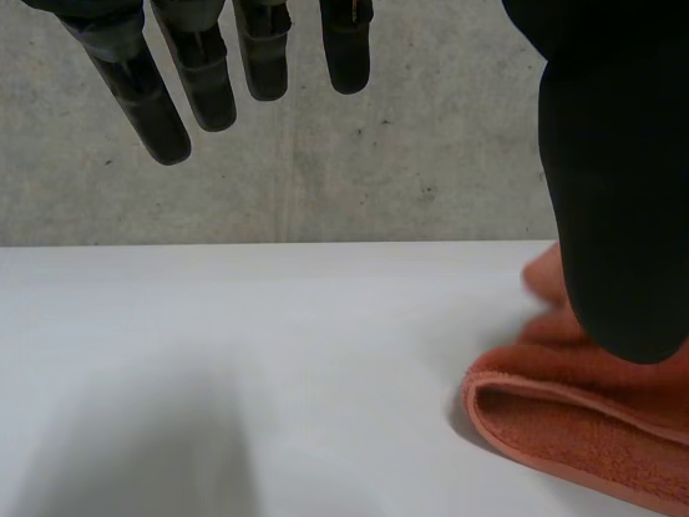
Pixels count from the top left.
<question>Report the depth value at pixel (x=185, y=486). In cm, please.</question>
<answer>~24.3 cm.</answer>
<question>What's the camera's distance to pixel (x=333, y=99) in cm?</question>
<answer>~64.1 cm.</answer>
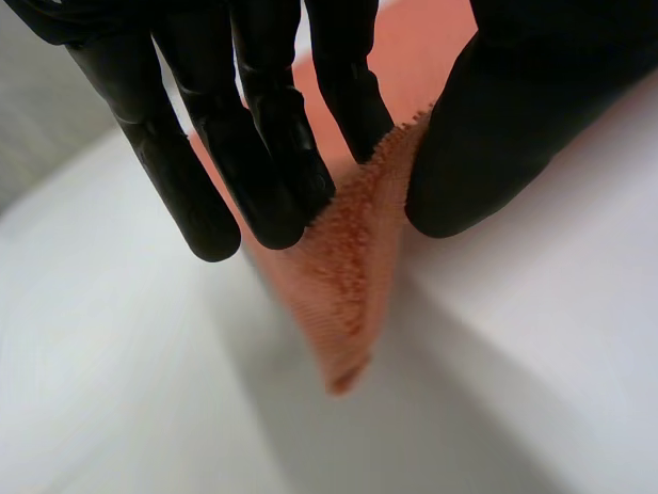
<question>Report the depth value at pixel (x=596, y=307). In cm, please.</question>
<answer>~17.1 cm.</answer>
<question>What's the camera's distance to pixel (x=27, y=157) in cm?</question>
<answer>~58.7 cm.</answer>
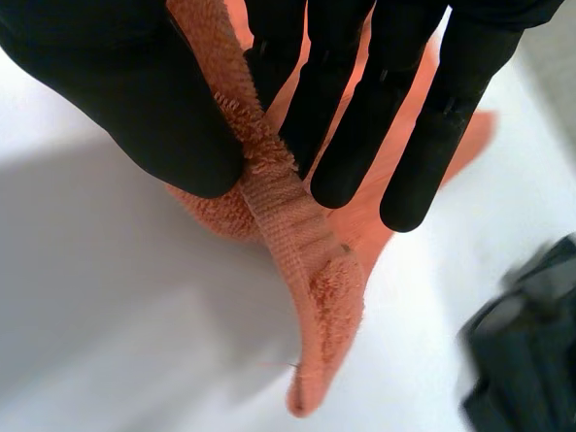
<question>Report the depth value at pixel (x=490, y=191). In cm, please.</question>
<answer>~37.1 cm.</answer>
<question>What's the camera's distance to pixel (x=556, y=218) in cm?</question>
<answer>~44.7 cm.</answer>
